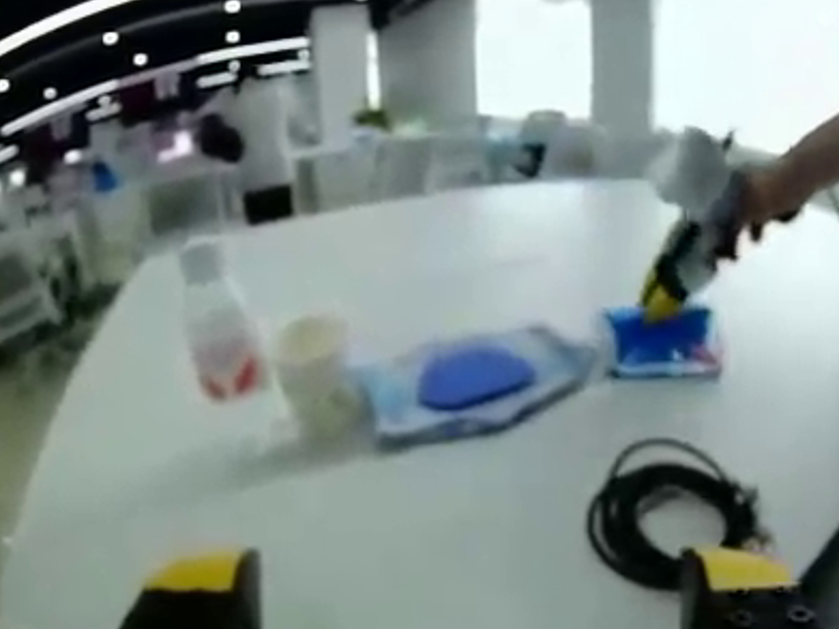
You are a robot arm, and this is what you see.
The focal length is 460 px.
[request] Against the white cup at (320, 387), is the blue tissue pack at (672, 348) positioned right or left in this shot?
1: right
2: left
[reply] 1
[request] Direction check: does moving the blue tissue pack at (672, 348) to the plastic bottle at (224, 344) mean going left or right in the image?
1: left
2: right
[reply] 1
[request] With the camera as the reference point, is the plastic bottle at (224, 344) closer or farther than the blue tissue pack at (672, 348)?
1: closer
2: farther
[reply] 1
